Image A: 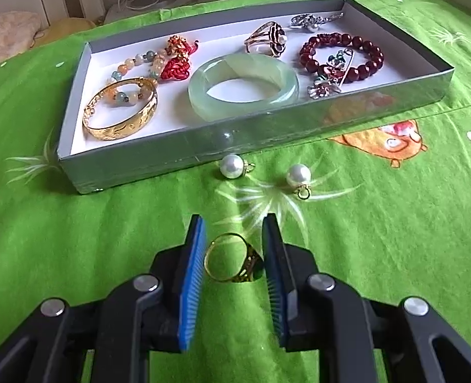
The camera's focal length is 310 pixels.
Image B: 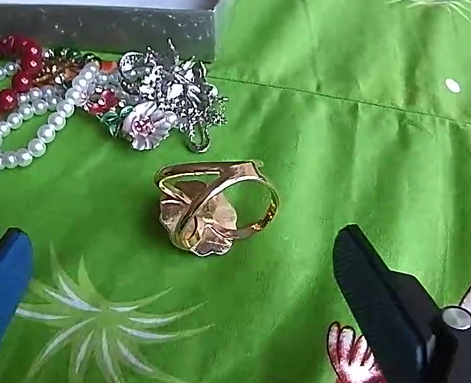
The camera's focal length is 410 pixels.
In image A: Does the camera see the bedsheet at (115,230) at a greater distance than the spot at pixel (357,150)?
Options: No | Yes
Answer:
No
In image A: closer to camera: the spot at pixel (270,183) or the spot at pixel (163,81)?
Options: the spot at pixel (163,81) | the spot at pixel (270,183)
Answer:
the spot at pixel (270,183)
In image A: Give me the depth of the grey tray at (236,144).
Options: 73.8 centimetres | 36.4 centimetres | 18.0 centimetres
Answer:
18.0 centimetres
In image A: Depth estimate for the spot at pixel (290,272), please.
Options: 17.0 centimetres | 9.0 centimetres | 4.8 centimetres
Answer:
9.0 centimetres
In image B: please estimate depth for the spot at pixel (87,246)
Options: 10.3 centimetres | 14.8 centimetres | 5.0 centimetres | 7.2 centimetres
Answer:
14.8 centimetres
